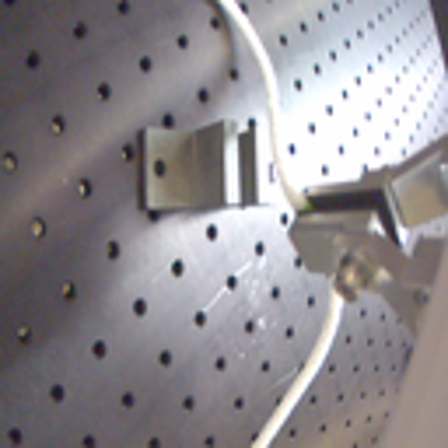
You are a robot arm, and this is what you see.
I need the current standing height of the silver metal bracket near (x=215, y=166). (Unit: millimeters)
28 millimetres.
